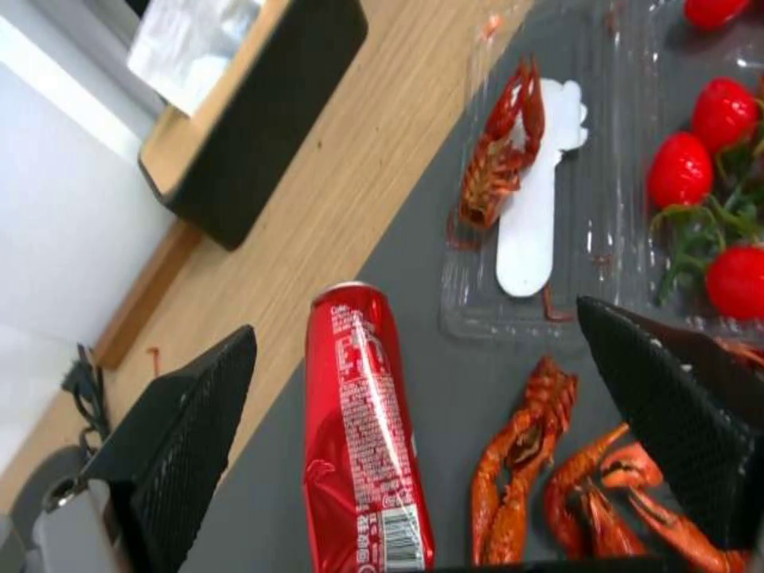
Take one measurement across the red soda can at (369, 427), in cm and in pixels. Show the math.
Actual span ≈ 6.6 cm
Opposite edges: (305, 434), (410, 423)
Span in the image = √((410 − 305)² + (434 − 423)²) = 106 px
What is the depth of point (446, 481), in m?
0.23
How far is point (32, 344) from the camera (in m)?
0.40
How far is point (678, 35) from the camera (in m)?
0.24
